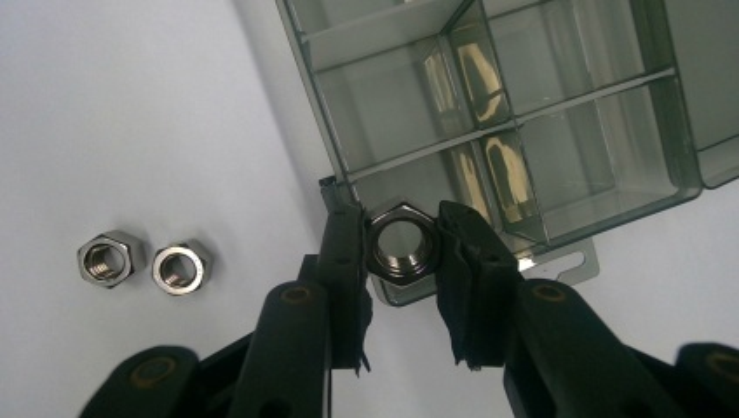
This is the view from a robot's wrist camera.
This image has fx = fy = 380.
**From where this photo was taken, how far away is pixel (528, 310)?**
0.065 metres

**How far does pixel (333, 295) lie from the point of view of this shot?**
0.073 metres

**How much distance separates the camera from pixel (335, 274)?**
0.074 metres

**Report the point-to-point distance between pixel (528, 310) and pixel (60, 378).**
0.203 metres

